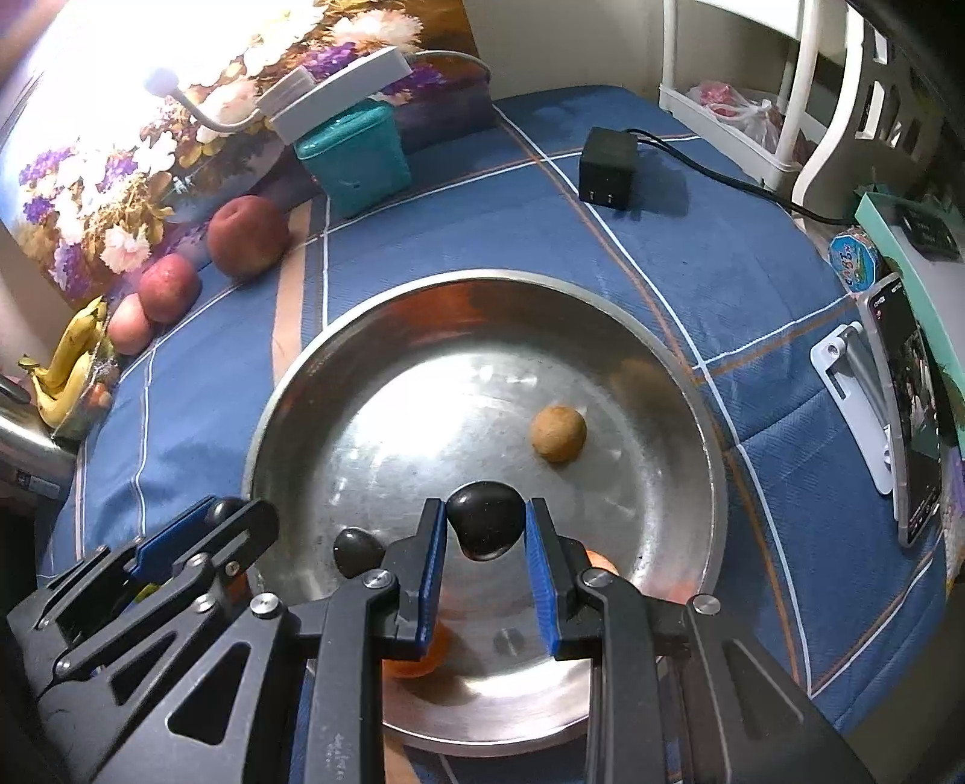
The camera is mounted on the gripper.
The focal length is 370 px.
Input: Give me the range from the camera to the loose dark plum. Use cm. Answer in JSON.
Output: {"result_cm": 15.7}
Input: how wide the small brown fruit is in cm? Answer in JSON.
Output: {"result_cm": 2.5}
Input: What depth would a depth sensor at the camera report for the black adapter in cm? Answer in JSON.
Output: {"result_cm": 19.4}
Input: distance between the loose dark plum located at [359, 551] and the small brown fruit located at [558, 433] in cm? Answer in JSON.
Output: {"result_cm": 10.5}
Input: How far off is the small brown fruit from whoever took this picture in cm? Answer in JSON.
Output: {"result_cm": 15.6}
